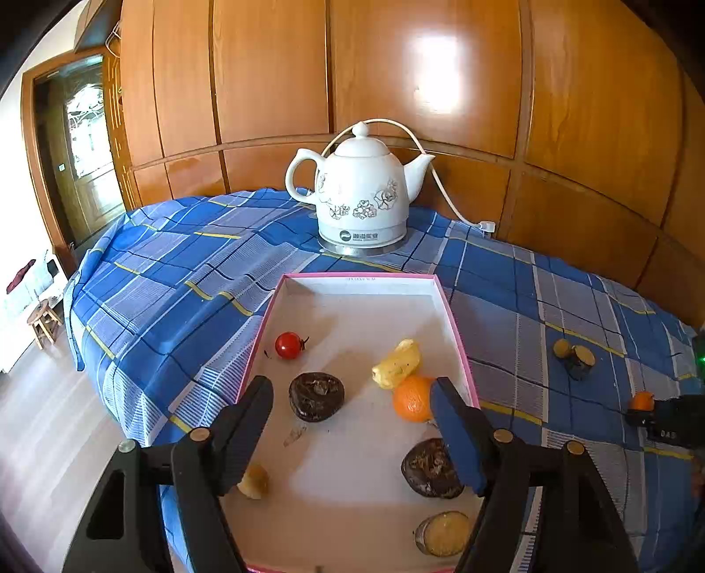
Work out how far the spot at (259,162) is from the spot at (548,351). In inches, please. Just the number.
28.9
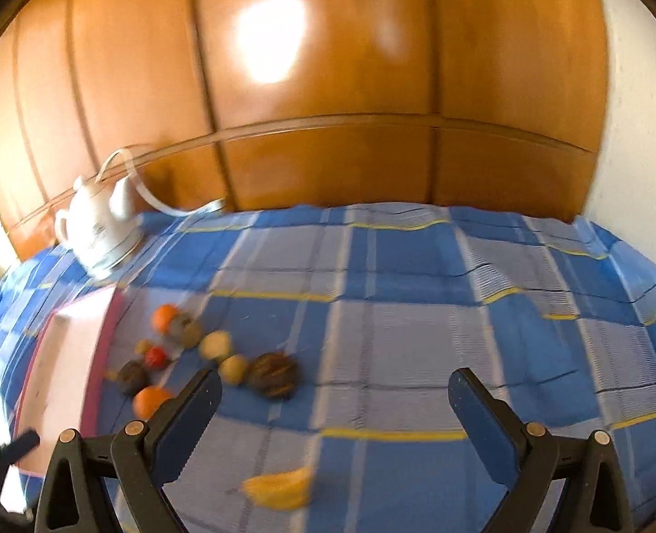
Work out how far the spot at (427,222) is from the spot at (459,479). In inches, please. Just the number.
13.9
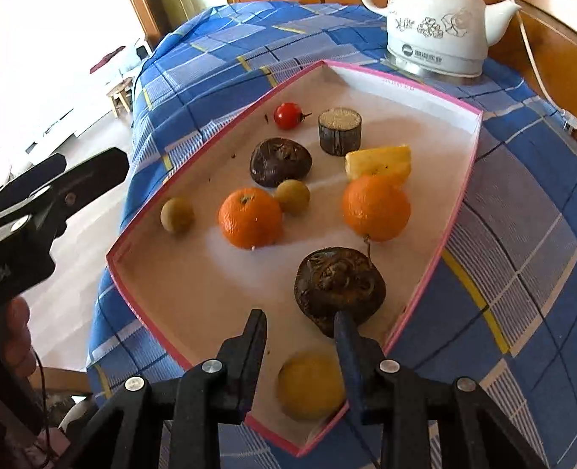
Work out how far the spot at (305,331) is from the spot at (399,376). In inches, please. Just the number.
3.1
